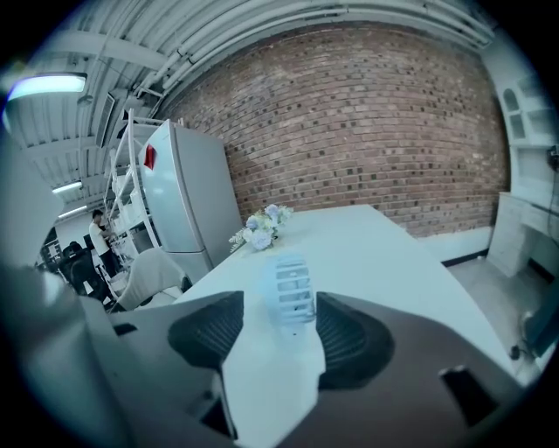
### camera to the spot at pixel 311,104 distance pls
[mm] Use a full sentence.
The camera sees the spot at pixel 311,104 at a depth of 793 millimetres.

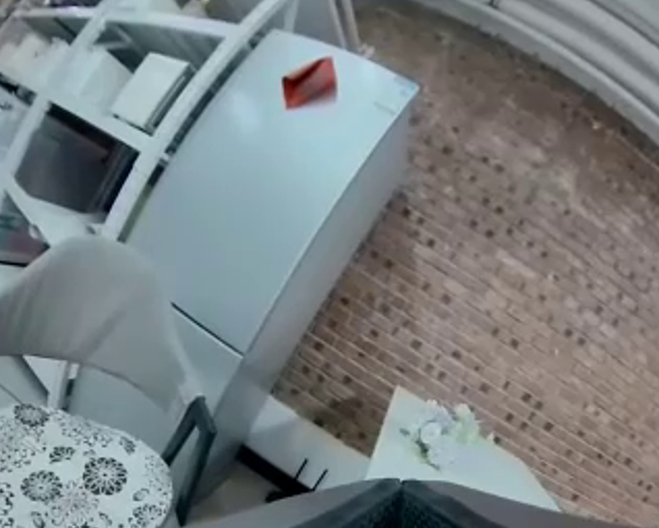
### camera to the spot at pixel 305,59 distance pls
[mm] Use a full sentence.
The camera sees the spot at pixel 305,59 at a depth of 873 millimetres.

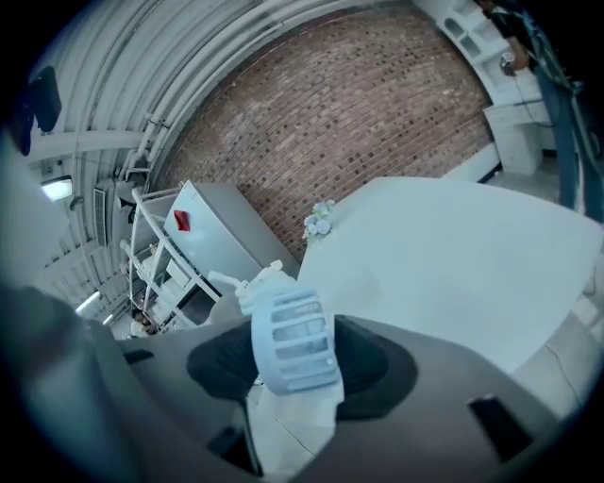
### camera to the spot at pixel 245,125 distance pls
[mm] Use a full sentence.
The camera sees the spot at pixel 245,125 at a depth of 1075 millimetres.

